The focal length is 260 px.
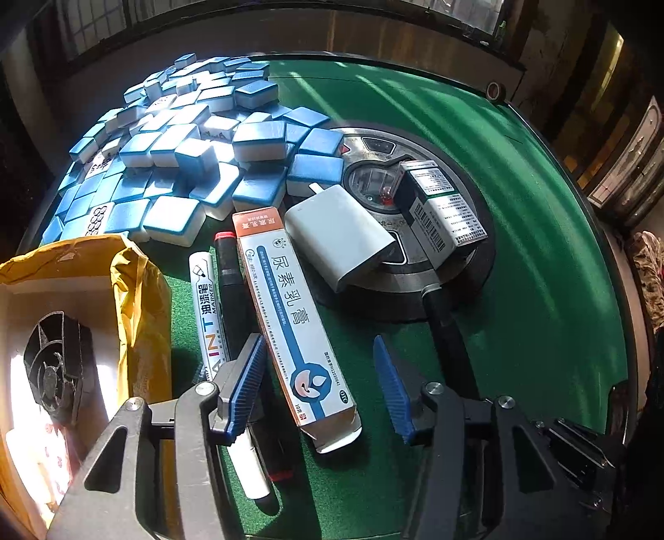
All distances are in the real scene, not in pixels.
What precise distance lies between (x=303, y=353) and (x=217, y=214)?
12.0 cm

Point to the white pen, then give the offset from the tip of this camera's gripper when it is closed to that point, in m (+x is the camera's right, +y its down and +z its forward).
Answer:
(207, 315), offset (-0.060, -0.012, -0.004)

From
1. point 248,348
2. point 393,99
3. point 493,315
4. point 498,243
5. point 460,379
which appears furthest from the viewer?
point 393,99

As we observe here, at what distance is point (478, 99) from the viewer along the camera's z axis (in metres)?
0.38

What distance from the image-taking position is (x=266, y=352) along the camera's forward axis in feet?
0.40

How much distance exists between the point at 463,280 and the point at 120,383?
214 mm

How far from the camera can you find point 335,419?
109 mm

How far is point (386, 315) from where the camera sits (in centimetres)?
15.6

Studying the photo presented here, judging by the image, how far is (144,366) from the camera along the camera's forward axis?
83 mm

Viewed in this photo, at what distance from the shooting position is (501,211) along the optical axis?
21.2 cm

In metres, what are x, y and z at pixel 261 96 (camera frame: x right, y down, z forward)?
(-0.062, -0.190, 0.223)

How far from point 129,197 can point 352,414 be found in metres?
0.23

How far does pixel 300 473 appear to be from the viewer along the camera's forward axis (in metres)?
0.11

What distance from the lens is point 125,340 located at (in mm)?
76

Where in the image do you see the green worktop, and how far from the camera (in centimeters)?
(539,258), 19.0 centimeters

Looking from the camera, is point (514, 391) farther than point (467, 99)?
No

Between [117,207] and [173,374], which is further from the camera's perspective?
[117,207]

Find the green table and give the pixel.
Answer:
(539, 232)

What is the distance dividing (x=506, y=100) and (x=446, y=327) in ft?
2.17

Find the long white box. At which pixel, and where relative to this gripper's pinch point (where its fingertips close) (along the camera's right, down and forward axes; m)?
[292, 315], offset (-0.013, -0.013, -0.001)

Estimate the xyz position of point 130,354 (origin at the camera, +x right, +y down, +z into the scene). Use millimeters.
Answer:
(-74, 32, 76)
